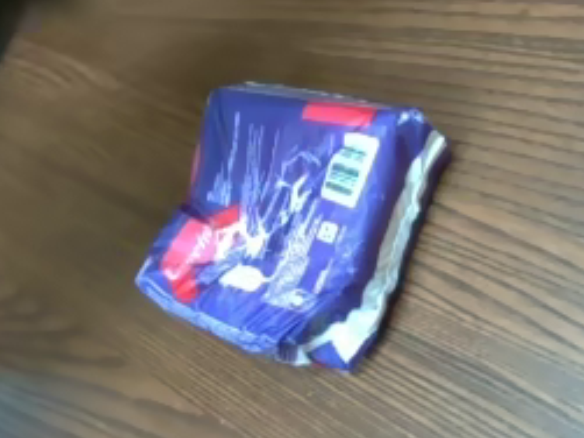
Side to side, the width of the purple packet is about 12 centimetres.
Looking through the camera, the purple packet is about 36 centimetres away.
